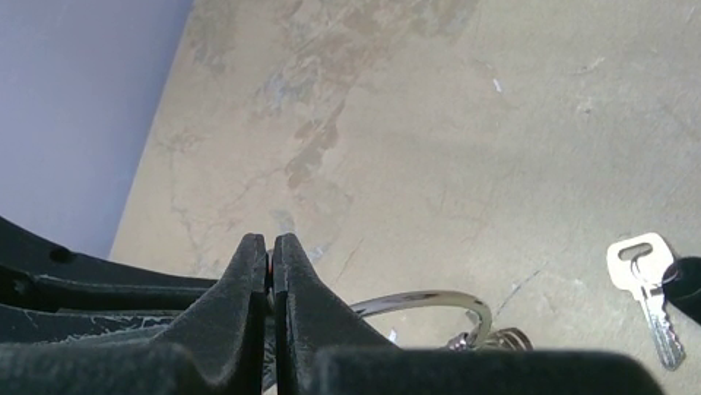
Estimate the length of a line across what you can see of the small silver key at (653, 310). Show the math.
True span ≈ 5.3 cm
Edge pixels: (633, 239), (671, 369)
Span in pixels = √((671 − 633)² + (369 − 239)²) = 135 px
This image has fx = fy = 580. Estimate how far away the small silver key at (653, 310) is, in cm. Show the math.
Distance = focal length × true span / span in pixels = 580 × 5.3 / 135 = 22.8 cm
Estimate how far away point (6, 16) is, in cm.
58.3
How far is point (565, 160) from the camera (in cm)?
27.4
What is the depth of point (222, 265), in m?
0.475
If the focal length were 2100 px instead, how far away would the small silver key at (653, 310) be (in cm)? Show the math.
Distance = focal length × true span / span in pixels = 2100 × 5.3 / 135 = 82.4 cm
